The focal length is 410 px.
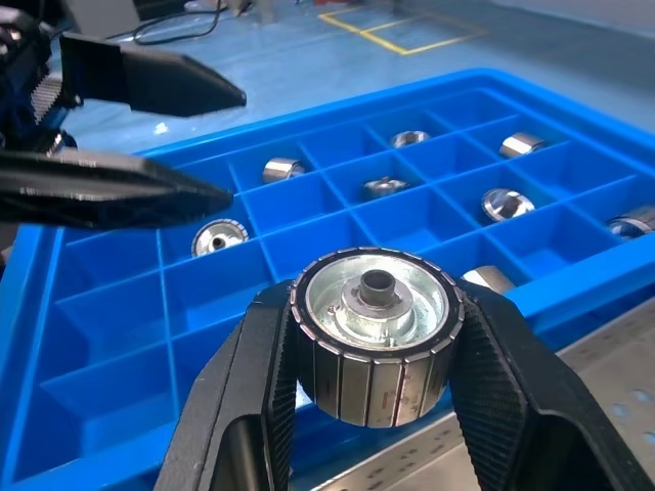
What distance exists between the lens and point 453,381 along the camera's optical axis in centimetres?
8.6

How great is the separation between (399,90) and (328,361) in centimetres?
31.2

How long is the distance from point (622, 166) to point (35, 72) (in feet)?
1.06

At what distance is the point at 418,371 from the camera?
0.07 meters

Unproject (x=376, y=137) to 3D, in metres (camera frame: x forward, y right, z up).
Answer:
(0.328, 0.044, 0.089)

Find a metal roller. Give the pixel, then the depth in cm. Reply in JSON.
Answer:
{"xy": [373, 343], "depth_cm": 7.5}

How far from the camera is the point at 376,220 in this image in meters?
0.27

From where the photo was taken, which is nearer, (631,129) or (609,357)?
(609,357)

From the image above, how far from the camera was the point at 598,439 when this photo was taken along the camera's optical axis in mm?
54

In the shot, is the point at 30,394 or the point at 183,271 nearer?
the point at 30,394

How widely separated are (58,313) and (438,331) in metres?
0.22

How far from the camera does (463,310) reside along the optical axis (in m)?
0.08

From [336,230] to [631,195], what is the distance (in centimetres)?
19.3

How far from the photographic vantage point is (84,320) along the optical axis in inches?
9.18

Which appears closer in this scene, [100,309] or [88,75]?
[88,75]

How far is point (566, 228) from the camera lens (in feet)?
0.82

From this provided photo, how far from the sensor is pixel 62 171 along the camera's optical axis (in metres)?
0.11

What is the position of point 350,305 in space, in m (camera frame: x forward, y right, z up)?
(0.079, 0.006, -0.011)
